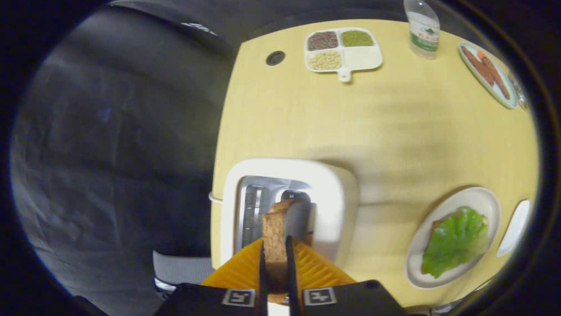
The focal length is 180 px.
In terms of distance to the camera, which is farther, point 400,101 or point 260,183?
point 400,101

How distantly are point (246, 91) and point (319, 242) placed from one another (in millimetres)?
432

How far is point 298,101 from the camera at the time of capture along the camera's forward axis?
35.3 centimetres

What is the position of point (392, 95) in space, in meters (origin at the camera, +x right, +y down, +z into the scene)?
(0.197, -0.131, 0.260)

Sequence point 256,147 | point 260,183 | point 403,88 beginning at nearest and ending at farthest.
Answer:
point 260,183 → point 403,88 → point 256,147

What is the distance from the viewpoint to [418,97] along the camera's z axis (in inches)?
9.22

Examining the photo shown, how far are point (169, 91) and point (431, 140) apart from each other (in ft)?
2.231

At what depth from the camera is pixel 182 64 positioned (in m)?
0.462

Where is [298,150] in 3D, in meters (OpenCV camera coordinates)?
(0.034, -0.016, 0.337)

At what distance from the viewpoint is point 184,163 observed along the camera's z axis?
555 millimetres

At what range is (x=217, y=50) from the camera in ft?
1.728

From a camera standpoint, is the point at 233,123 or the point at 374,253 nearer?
the point at 374,253

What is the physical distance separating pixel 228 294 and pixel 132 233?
1.992ft

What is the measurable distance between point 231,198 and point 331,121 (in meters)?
0.235

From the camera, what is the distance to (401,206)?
230 millimetres

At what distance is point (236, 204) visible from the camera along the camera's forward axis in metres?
0.162

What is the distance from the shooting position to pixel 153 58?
0.376 m

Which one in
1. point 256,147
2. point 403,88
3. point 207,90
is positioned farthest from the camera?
point 207,90

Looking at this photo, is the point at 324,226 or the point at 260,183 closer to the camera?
the point at 324,226

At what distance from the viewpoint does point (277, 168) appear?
147 mm

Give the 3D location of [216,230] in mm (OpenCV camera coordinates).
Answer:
(-165, 210, 407)

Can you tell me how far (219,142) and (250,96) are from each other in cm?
15.8

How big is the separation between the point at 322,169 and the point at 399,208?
7.98 inches
